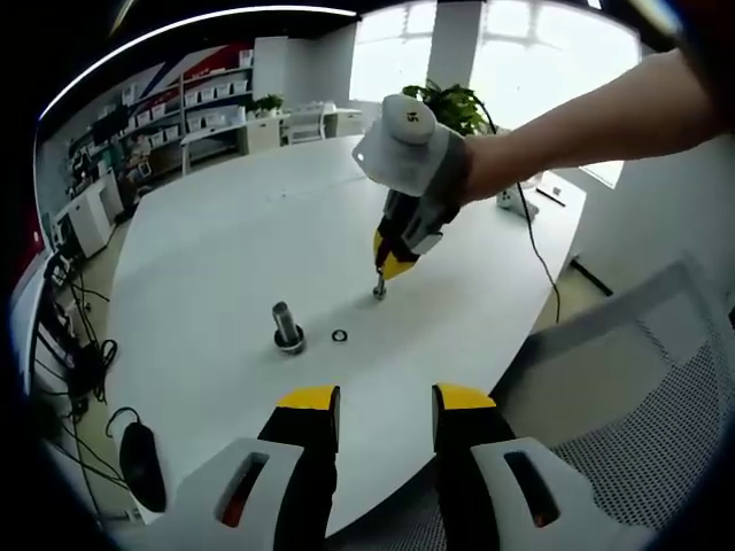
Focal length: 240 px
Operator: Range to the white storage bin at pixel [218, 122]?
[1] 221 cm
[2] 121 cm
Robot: 1
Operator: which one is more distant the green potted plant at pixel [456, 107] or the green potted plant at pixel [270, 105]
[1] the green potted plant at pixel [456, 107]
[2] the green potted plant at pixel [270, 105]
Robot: 2
